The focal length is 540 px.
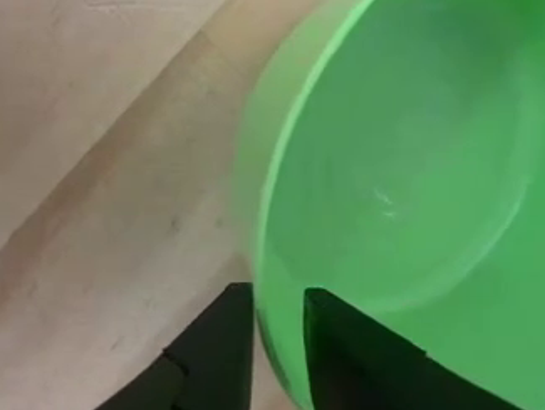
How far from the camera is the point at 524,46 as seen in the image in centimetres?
14.4

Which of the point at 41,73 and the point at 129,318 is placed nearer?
the point at 41,73

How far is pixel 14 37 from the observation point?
10.6 centimetres

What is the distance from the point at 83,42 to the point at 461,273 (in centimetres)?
12.0

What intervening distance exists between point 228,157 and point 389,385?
0.265ft

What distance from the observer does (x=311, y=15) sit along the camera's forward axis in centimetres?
12.8

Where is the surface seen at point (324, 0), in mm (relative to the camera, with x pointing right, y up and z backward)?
(12, 49, -131)

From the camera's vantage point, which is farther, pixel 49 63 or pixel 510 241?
pixel 510 241

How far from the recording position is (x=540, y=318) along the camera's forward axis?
5.88 inches

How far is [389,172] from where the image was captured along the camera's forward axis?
0.147 m

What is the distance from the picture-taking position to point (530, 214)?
16.0cm

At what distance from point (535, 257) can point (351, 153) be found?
6.2cm

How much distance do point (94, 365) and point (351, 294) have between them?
72mm

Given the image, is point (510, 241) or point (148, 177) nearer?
point (148, 177)

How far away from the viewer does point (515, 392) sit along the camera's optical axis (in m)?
0.138

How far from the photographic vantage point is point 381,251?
15.2 cm

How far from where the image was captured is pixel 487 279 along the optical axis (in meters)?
0.159

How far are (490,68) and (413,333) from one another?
73mm

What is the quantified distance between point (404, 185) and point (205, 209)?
0.178 feet

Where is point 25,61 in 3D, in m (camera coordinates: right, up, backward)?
(-0.051, 0.030, -0.109)

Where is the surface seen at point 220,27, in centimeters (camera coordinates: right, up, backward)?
(-1.2, 4.0, -12.4)
